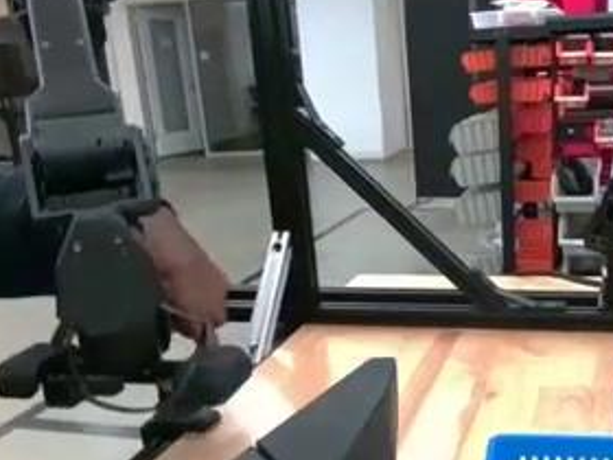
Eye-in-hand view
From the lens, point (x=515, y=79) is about 2.5 m away.
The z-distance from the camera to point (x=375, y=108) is 5.0 m.
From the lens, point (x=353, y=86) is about 5.0 m away.
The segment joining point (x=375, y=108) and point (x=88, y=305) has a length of 4.7 m.
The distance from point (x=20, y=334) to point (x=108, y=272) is 3.4 m.
